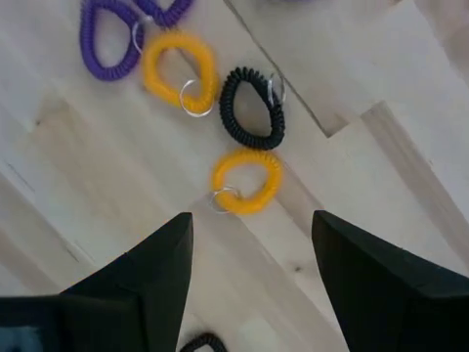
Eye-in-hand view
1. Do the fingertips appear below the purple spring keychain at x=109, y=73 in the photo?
Yes.
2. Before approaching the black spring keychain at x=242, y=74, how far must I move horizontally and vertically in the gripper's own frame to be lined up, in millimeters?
2 left, 43 up
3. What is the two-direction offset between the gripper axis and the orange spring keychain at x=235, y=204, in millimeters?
6 left, 51 down
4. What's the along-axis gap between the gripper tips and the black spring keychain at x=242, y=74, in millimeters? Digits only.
124
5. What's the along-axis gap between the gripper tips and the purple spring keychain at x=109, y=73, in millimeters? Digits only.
135
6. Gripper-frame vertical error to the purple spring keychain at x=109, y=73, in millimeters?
44 up
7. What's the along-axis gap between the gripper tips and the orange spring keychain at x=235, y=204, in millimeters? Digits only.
123
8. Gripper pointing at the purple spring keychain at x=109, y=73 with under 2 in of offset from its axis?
No.
